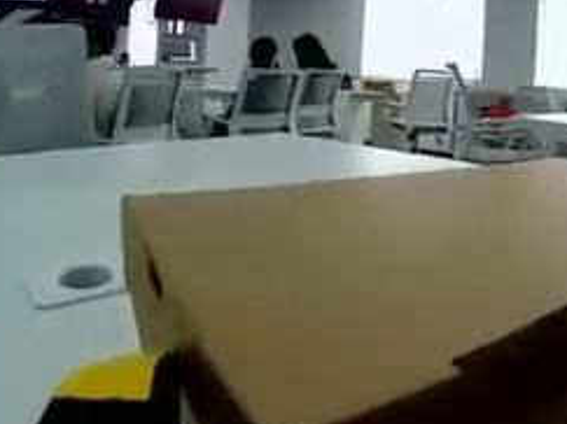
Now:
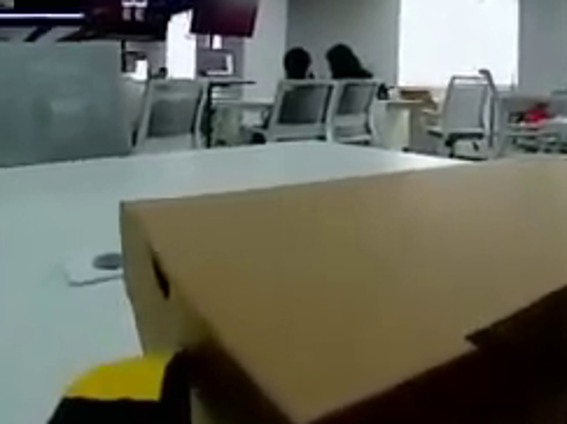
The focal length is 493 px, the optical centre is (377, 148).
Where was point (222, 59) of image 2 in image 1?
[185, 45]
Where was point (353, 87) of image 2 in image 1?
[317, 77]
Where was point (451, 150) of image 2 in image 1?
[414, 143]
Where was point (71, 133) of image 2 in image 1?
[34, 121]
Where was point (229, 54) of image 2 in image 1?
[192, 41]
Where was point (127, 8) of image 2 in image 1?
out of view
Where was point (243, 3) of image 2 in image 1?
out of view
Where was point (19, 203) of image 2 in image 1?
out of view
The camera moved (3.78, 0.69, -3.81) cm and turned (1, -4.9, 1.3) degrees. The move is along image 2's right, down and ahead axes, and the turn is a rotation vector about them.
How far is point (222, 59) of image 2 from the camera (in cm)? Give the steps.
Match in image 1: (185, 45)
Lens distortion: too large to triangulate
Depth by eye: about 358.7 cm
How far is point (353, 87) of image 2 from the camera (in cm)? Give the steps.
Match in image 1: (317, 77)
Lens distortion: small
With the camera's turn undone = (317, 77) rotated by (-1, 4.9, -1.3) degrees = (358, 87)
Disparity in x = 358 - 353 = 5 px, too small to triangulate
Depth by eye: about 341.4 cm
